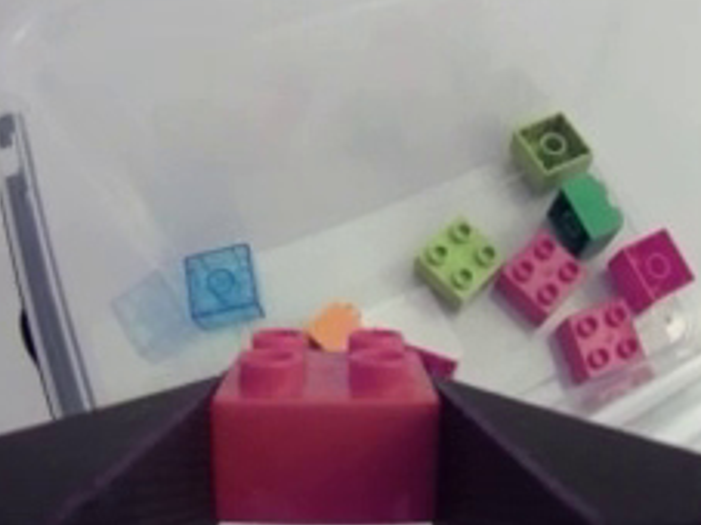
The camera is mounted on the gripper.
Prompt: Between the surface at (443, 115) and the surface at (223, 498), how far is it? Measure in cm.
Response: 24.6 cm

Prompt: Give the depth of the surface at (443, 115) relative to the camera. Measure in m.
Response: 0.312 m

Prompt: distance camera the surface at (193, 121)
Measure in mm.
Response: 250 mm

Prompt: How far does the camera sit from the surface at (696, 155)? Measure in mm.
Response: 309 mm

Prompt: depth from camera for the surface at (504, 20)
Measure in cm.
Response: 27.5 cm

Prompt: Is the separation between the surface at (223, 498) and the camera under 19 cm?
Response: yes

